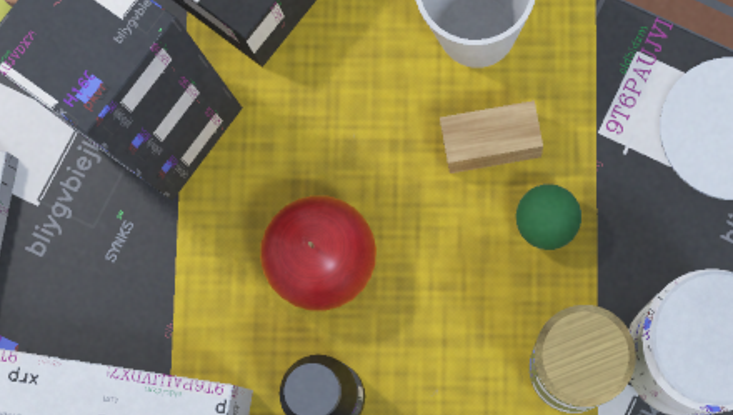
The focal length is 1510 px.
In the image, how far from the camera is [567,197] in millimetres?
896

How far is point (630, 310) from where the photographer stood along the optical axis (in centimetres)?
91.6

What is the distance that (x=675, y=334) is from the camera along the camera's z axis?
0.768m

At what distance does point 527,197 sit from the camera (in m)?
0.901

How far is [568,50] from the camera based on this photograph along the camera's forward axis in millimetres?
945

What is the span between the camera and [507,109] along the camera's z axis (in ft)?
2.975

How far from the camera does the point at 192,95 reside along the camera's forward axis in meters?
0.856
